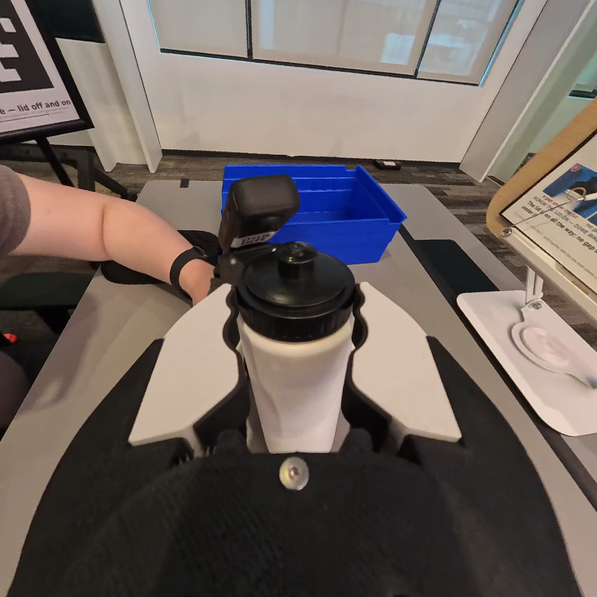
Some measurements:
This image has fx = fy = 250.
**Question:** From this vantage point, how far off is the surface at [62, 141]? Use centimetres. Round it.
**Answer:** ~226 centimetres.

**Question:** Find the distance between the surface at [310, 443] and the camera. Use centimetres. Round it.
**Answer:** ~20 centimetres.

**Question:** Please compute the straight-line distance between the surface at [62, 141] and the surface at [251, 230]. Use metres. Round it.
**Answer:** ~3.25 metres.

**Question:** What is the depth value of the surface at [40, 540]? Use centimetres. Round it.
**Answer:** ~4 centimetres.

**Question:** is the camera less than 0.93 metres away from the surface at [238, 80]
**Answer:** No.

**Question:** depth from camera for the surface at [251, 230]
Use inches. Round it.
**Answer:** ~7 inches.

